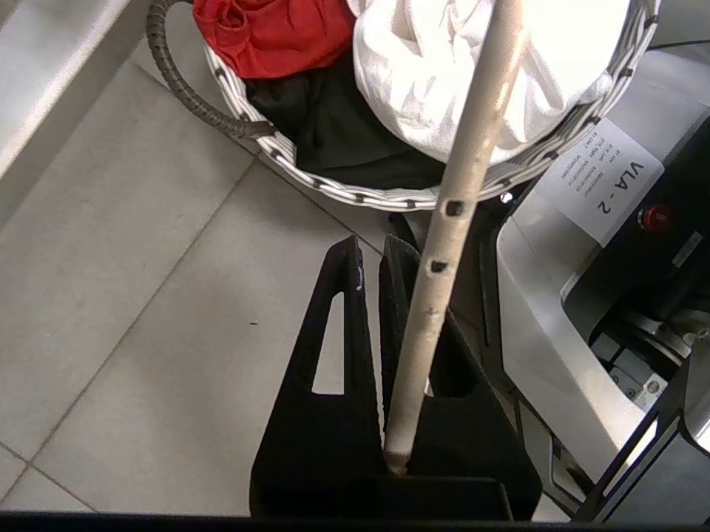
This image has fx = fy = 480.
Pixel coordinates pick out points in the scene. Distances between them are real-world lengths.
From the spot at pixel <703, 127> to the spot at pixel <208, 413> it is 72.9 cm.
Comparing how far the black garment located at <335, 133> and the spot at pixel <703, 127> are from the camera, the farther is the spot at pixel <703, 127>.
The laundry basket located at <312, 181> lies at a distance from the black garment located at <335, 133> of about 4.3 cm.
